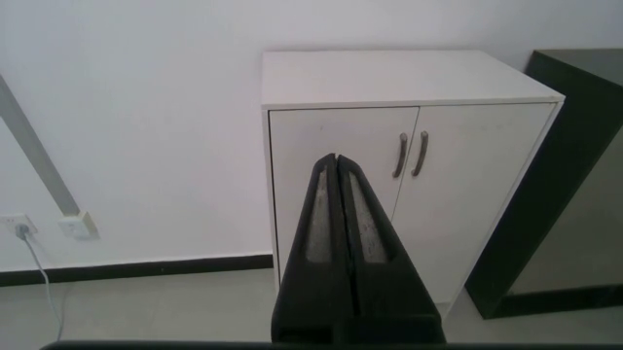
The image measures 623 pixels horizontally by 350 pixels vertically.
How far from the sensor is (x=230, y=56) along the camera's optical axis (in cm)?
67.4

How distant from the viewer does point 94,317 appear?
97.1cm

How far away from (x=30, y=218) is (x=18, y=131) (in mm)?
303

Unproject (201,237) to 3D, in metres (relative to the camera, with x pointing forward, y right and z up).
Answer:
(0.995, -0.344, -0.183)

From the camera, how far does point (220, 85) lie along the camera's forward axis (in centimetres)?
70.8

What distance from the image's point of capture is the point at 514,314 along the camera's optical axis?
101.2cm

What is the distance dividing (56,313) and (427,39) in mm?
1296

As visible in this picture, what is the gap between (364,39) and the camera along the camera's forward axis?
684mm

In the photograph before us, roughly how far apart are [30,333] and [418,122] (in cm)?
121.5

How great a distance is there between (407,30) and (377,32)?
66 mm

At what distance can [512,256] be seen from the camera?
823 mm

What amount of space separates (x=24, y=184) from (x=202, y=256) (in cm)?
50.5

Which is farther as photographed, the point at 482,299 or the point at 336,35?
the point at 482,299

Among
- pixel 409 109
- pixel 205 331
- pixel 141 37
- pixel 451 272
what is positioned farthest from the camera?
pixel 205 331

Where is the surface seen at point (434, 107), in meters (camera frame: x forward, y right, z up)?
(0.495, 0.191, 0.111)

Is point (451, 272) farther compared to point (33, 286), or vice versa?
point (33, 286)

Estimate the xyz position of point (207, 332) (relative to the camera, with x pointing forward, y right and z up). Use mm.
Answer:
(943, -307, -454)

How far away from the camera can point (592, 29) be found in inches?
28.84

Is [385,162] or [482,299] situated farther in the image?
[482,299]

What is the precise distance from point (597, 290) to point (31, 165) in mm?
1665

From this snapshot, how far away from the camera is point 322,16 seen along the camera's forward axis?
25.50 inches

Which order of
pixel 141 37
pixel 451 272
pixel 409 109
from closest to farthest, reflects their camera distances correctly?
pixel 409 109
pixel 141 37
pixel 451 272

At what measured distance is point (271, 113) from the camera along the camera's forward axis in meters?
0.456
